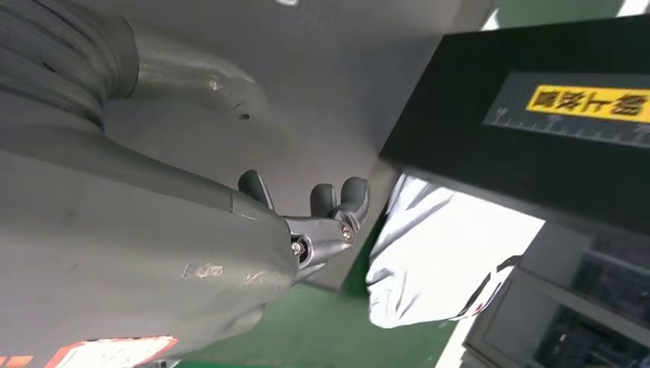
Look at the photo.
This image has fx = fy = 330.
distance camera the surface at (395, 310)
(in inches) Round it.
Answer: The surface at (395, 310) sits about 16 in away.
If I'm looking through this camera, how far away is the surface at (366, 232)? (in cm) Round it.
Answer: Roughly 38 cm from the viewpoint.
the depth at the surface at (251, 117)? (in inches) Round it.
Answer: The depth is 10 in.
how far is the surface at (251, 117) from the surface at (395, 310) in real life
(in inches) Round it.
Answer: ~11 in
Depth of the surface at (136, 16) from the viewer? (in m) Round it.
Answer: About 0.21 m.
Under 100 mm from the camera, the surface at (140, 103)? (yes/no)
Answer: No.
